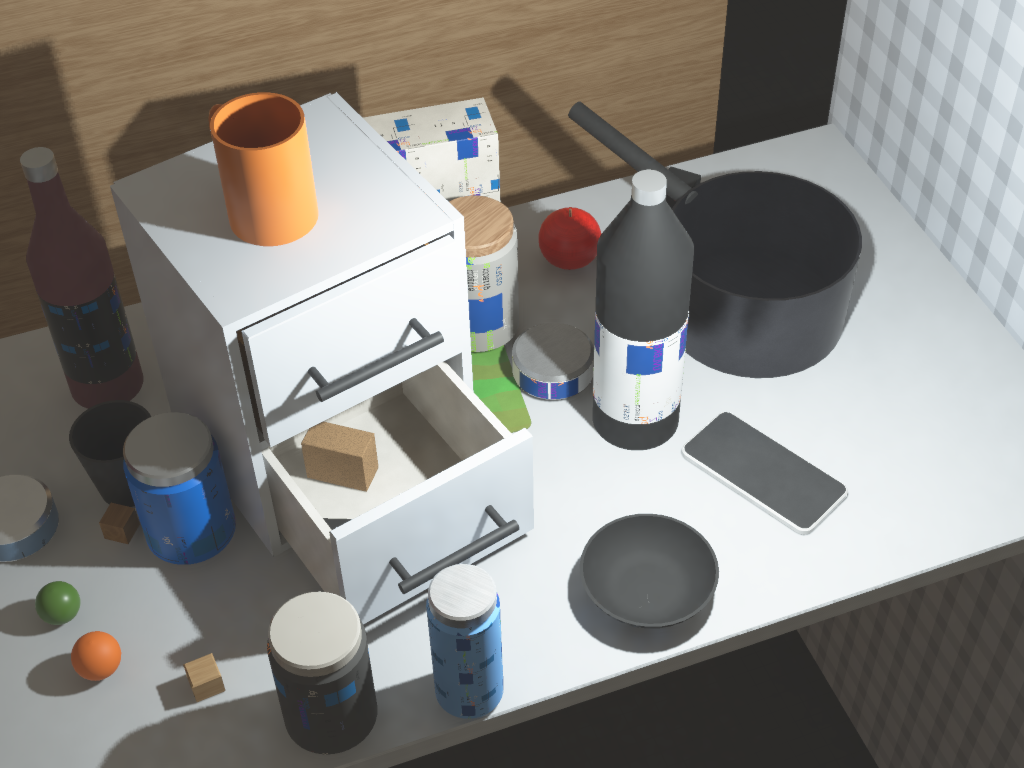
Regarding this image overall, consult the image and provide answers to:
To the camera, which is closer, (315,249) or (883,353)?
(315,249)

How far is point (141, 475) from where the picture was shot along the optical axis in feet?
4.495

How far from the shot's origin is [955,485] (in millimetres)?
1508

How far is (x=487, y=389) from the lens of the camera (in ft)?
5.265

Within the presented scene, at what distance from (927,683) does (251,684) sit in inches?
42.01

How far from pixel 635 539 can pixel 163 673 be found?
0.447m

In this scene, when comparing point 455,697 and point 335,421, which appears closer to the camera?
point 455,697

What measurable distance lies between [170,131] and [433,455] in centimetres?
68.5

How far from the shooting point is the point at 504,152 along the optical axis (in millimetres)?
2186

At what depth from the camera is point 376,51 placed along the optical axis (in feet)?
6.531

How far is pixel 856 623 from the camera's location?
2.251m

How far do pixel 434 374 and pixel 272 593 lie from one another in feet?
0.839

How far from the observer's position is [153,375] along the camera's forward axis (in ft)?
5.350

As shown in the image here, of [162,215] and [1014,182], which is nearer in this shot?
[162,215]

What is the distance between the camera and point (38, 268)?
146.4cm

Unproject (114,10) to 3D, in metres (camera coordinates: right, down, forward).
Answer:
(-0.467, -0.439, 1.820)

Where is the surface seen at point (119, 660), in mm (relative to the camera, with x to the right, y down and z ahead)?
(-347, 244, 1367)
